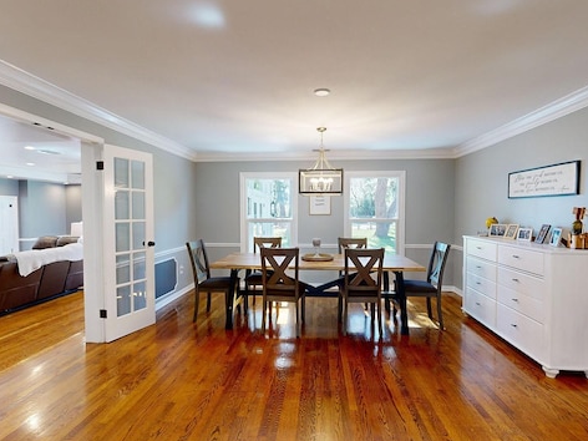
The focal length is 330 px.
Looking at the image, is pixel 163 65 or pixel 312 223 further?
pixel 312 223

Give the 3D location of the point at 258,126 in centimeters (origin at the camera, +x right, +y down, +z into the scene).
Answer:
(-41, -109, 385)

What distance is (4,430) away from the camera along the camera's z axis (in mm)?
2072

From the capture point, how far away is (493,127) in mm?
3931

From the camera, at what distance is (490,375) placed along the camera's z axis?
2.71 meters

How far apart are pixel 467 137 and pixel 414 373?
10.6 ft

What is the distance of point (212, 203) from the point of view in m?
5.82

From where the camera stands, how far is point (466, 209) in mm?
4996

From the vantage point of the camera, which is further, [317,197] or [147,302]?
[317,197]

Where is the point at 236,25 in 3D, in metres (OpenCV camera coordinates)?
(-0.31, -1.04, 1.78)

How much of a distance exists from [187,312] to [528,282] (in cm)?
384

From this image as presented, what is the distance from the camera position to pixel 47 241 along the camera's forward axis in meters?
6.87

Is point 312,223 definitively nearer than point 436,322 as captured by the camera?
No

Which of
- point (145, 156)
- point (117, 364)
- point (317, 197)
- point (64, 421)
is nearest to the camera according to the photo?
point (64, 421)

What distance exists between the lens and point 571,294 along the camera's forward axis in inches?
104

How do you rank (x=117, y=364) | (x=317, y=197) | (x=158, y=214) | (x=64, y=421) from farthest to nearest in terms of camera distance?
(x=317, y=197), (x=158, y=214), (x=117, y=364), (x=64, y=421)

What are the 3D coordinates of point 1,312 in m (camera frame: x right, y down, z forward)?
(-3.73, 1.17, 4.25)

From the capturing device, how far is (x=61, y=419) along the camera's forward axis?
85.6 inches

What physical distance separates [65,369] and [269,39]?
10.1 ft

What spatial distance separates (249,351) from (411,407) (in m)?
1.53

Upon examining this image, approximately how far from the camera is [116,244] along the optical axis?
3523 mm

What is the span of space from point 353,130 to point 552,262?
2.40 m

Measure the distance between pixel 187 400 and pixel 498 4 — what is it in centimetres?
302
